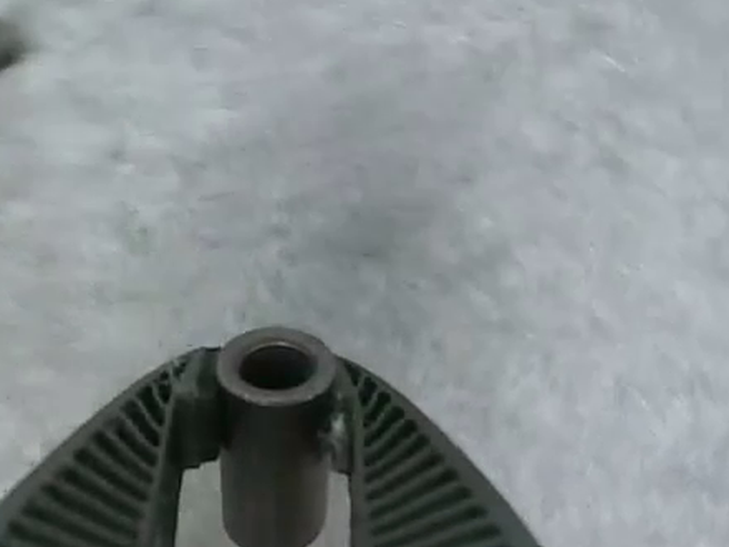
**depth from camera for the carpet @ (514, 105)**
34.3 cm

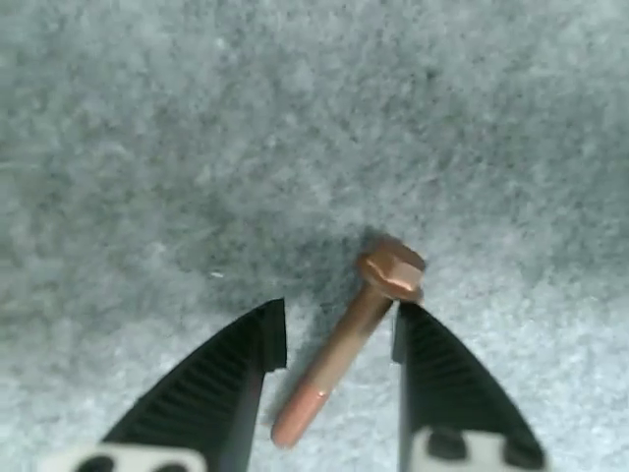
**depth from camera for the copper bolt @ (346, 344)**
13.0 cm

